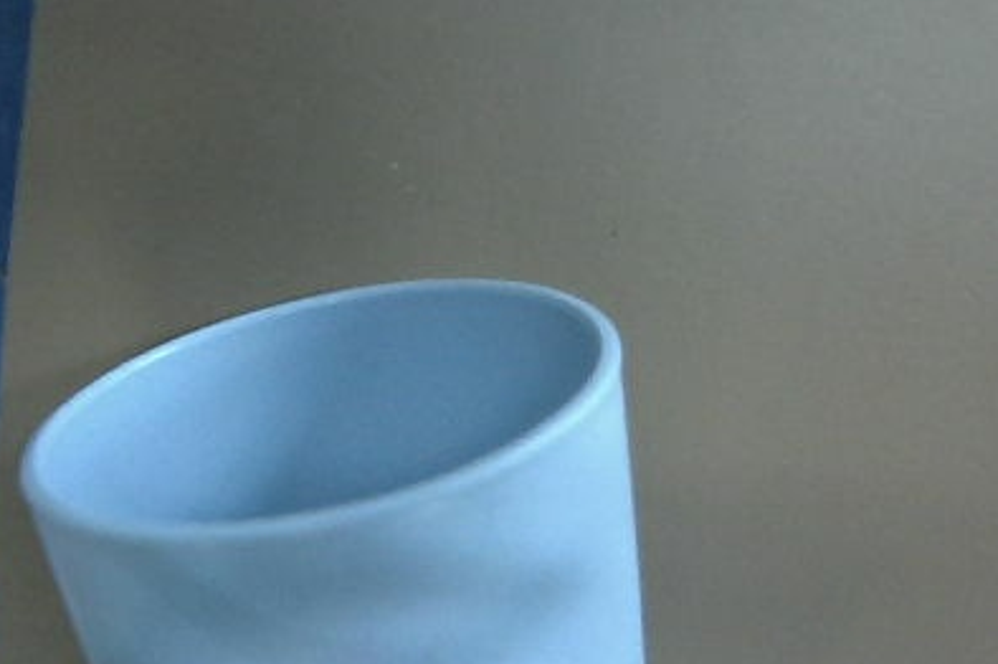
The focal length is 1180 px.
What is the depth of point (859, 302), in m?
0.224
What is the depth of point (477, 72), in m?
0.197
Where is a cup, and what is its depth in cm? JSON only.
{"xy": [378, 612], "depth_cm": 13.2}
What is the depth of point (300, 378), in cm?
18.8
